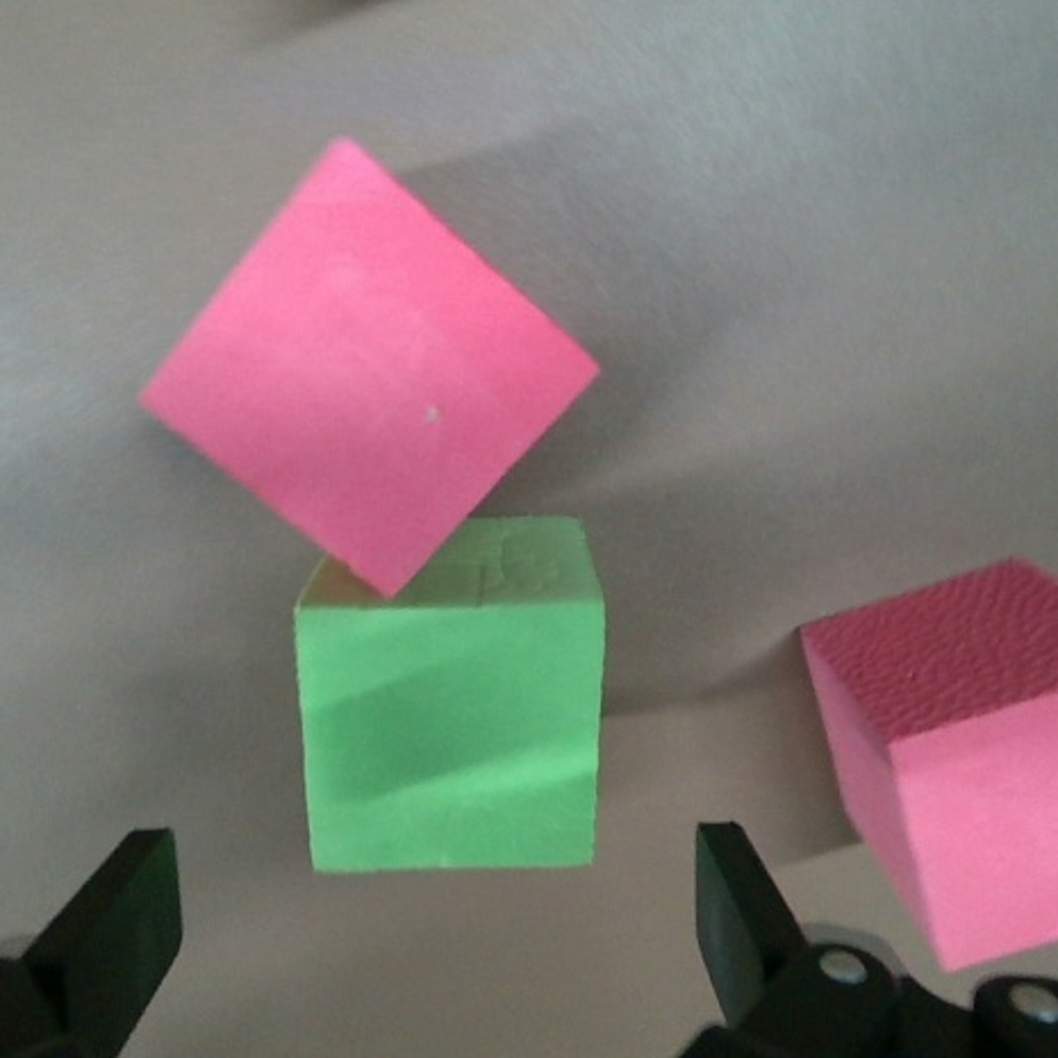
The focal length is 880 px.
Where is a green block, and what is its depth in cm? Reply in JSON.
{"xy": [453, 692], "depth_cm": 17.1}
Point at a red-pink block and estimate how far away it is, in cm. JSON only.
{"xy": [1015, 729], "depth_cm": 17.3}
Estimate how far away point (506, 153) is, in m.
0.200
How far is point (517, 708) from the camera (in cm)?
17.2
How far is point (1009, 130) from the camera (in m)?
0.196
